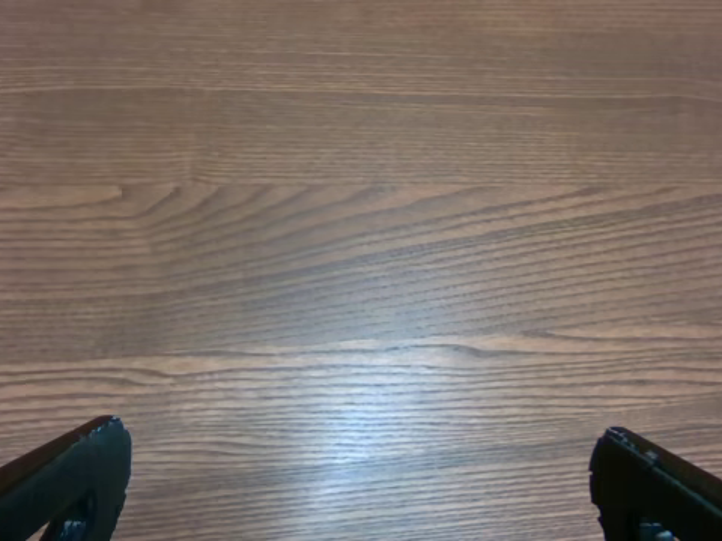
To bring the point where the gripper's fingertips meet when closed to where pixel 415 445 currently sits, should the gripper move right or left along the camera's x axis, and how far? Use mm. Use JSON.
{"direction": "right", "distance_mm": 34}

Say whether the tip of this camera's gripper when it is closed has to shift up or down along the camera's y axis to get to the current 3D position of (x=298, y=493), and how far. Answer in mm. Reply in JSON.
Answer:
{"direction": "down", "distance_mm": 93}

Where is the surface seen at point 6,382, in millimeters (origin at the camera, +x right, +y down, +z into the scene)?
(-202, 64, 277)

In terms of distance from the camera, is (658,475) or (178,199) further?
(178,199)

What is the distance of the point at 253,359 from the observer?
0.993ft

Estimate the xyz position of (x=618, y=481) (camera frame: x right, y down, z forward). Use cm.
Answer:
(4.6, 3.8, 8.6)

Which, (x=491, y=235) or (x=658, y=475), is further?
(x=491, y=235)

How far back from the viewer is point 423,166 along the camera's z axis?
0.382m

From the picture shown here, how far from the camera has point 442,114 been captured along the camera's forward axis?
1.335ft

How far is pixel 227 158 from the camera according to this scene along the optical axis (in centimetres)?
36.0

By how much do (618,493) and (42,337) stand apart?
1.024 ft

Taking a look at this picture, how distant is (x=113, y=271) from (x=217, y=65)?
0.190 m

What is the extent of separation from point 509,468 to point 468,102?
0.952ft

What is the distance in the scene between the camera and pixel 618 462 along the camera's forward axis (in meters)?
0.086

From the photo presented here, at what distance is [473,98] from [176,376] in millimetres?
322

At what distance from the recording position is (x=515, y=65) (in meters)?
0.443

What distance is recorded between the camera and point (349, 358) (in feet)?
1.023

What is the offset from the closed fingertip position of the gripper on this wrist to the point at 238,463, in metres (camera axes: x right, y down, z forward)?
(-0.070, 0.076, 0.183)

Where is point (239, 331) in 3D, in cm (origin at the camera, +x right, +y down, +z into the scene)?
(-7.6, 3.8, 30.8)

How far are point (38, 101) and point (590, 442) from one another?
0.453m

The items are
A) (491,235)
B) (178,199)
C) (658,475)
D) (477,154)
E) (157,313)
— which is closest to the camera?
(658,475)

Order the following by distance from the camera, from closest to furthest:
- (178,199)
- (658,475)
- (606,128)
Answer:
(658,475) < (178,199) < (606,128)

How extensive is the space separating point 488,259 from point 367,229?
9.1 cm

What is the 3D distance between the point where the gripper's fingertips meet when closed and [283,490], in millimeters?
206

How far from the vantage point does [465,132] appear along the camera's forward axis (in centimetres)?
40.2

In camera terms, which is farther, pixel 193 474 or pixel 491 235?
pixel 491 235

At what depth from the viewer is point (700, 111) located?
1.492 ft
